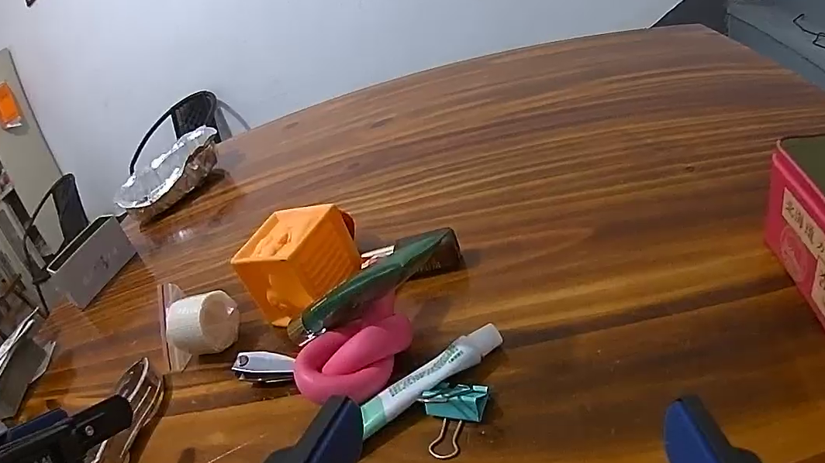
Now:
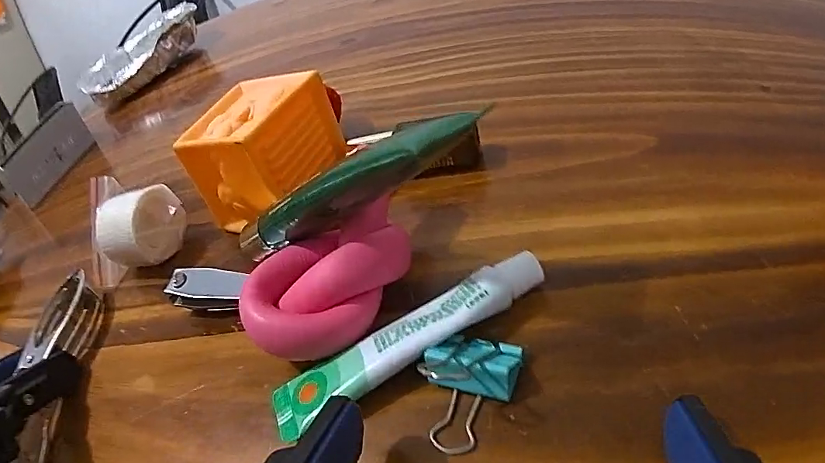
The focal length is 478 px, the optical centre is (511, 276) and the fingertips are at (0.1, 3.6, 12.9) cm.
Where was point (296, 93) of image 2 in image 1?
[321, 221]
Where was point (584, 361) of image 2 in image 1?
[530, 393]
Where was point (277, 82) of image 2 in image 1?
[306, 212]
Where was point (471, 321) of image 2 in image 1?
[452, 372]
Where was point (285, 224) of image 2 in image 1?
[323, 316]
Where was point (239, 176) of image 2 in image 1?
[284, 284]
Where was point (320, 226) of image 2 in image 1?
[347, 317]
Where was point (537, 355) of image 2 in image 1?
[499, 392]
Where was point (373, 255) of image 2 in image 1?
[385, 334]
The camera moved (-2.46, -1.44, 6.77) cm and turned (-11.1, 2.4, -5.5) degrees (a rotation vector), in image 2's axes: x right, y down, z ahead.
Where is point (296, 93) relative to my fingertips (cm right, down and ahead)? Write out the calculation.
Match in image 1: (321, 221)
Lens distortion: too large to triangulate
Estimated depth: about 17.1 cm
Right of the camera: about -8.8 cm
Down from the camera: about -7.5 cm
Offset = (right, down, depth) - fingertips = (-8.8, -7.5, 17.1) - (0.1, 3.6, 12.9) = (-8.9, -11.1, 4.2) cm
If I closed now, would that point be between the fingertips? no
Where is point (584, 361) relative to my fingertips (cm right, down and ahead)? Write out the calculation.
Match in image 1: (530, 393)
Lens distortion: small
With the camera's turn undone = (530, 393) rotated by (11.1, -2.4, 5.5) degrees = (503, 299)
Shift in x = 503 - 584 = -81 px
Pixels from centre = 503 - 511 = -8 px
Depth = (focal length * move right - pixels from centre * move ahead) / shift = (478 * (-2.46) - (-8) * 6.77) / (-81) = (-1175.88 - (-54.16)) / (-81) = -1121.72 / (-81) = 13.8 cm
Right of the camera = (x - centre x) * depth / focal length = (584 - 511) * 13.8 / 478 = 2.1 cm
Down from the camera = (y - centre y) * depth / focal length = (361 - 276) * 13.8 / 478 = 2.5 cm
Offset = (right, down, depth) - fingertips = (2.1, 2.5, 13.8) - (0.1, 3.6, 12.9) = (2.0, -1.1, 0.9) cm
If I closed now, would that point be between the fingertips? maybe
